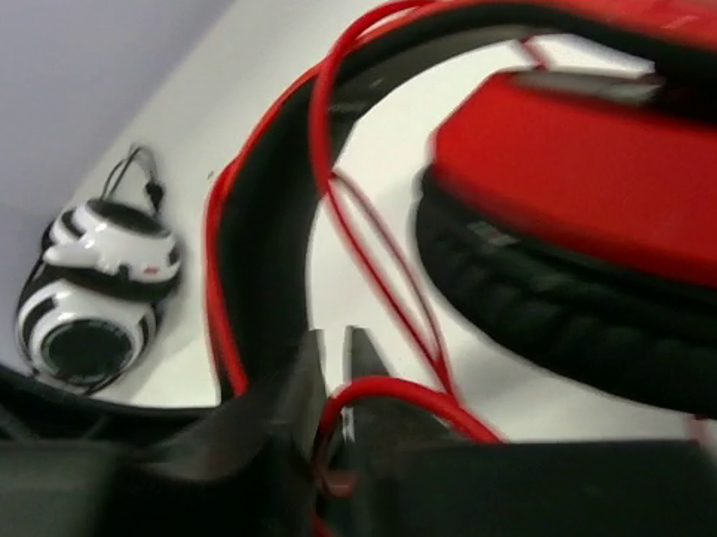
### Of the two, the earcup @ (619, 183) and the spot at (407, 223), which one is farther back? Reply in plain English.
Of the earcup @ (619, 183) and the spot at (407, 223), the one sitting further away is the spot at (407, 223).

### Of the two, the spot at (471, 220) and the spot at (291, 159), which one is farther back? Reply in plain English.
Of the spot at (471, 220) and the spot at (291, 159), the one sitting further away is the spot at (291, 159).

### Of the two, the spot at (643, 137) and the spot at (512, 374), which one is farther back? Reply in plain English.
Of the spot at (643, 137) and the spot at (512, 374), the one sitting further away is the spot at (512, 374).

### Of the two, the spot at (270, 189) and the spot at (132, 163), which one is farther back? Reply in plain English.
Of the spot at (270, 189) and the spot at (132, 163), the one sitting further away is the spot at (132, 163).

